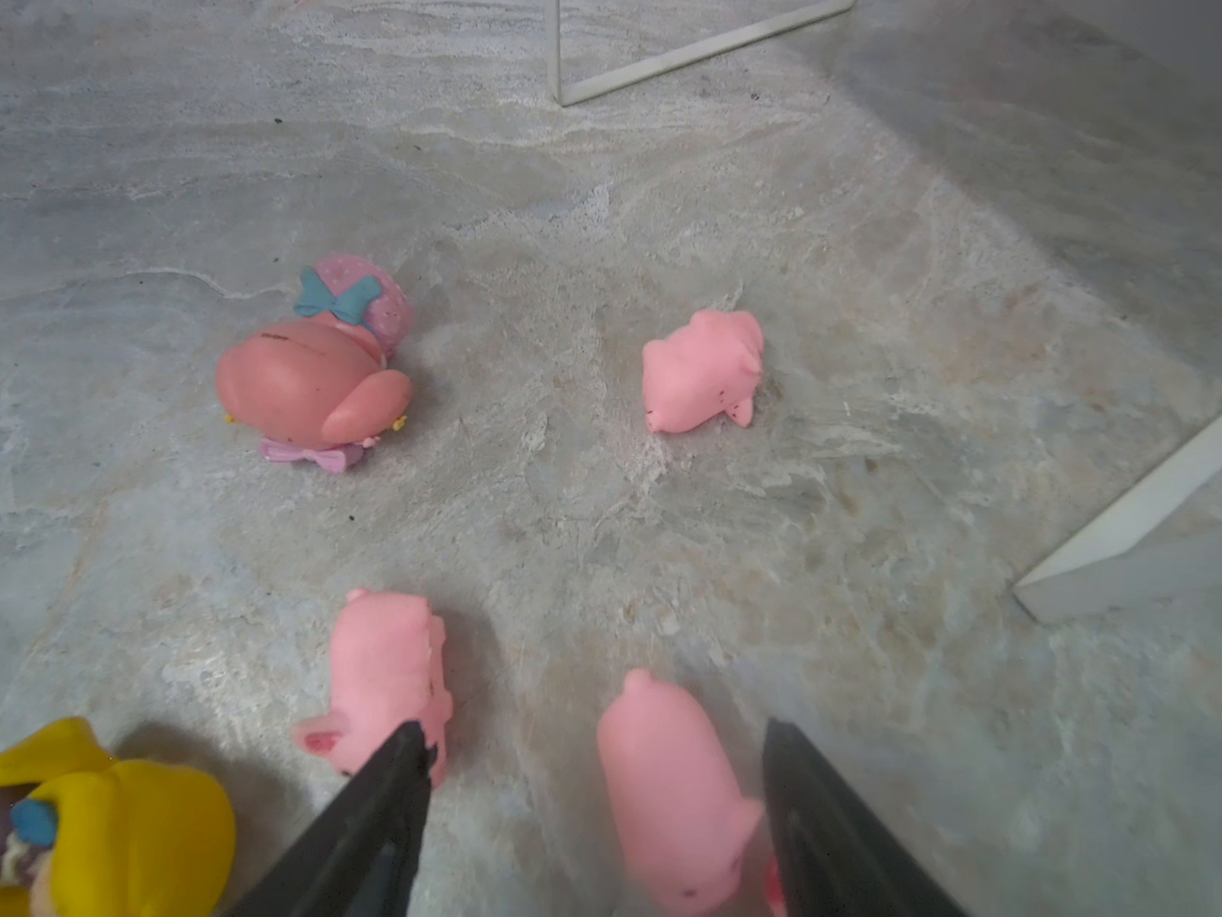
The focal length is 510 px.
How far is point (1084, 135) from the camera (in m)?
0.263
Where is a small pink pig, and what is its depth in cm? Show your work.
Pixel: (688, 819)
Endpoints: (616, 824), (726, 756)
Size in the image = √((726 - 616)² + (824 - 756)²) = 129 px
Actual size ≈ 2.9 cm
Distance = focal length × actual size / size in the image = 510 × 2.9 / 129 = 11.5 cm
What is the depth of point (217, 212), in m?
0.225
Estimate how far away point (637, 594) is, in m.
0.157
